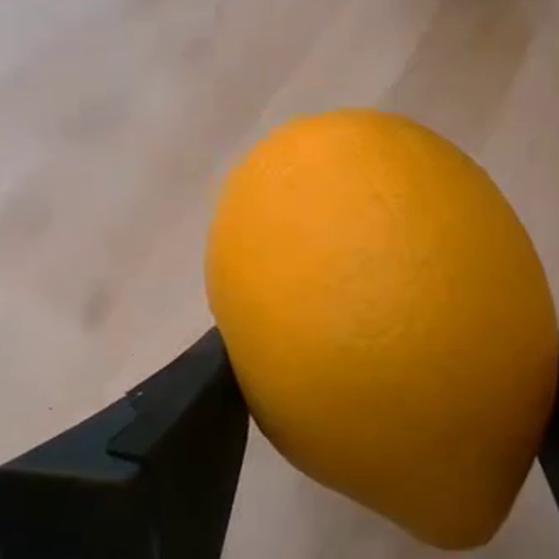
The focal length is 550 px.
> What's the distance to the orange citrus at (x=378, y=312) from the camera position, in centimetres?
Looks like 7.1 cm.
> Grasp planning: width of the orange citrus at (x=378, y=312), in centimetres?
Roughly 5.9 cm.
